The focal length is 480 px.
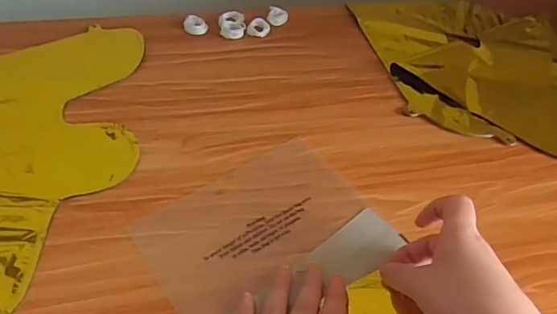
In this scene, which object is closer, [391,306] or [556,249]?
[391,306]

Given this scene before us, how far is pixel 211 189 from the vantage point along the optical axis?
0.448 m

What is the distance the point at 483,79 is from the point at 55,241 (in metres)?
0.493

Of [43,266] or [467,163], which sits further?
[467,163]

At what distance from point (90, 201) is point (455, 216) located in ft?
1.029

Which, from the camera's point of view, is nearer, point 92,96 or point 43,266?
point 43,266

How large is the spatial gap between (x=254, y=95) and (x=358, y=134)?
0.128 metres

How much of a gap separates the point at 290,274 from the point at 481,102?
318 millimetres

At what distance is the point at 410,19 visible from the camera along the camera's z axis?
2.145 feet

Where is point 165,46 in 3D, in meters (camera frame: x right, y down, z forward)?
(-0.141, -0.138, 0.592)

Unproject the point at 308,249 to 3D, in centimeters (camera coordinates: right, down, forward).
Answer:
(2.6, 8.0, 40.9)

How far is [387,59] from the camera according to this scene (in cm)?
59.9

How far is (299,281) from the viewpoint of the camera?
383 millimetres

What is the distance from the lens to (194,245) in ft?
1.338

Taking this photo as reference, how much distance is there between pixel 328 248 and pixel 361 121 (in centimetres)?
16.9

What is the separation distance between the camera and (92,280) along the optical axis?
0.380m

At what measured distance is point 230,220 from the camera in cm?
42.6

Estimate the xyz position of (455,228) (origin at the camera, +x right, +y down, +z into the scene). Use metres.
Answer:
(0.126, 0.051, 0.341)

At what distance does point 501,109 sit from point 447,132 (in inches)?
3.36

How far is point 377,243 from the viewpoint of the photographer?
41.3cm

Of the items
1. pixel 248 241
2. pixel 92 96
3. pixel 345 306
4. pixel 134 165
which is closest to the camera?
pixel 345 306

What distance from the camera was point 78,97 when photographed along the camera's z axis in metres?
0.523

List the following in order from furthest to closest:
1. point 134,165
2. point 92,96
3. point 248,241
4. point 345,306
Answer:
point 92,96, point 134,165, point 248,241, point 345,306
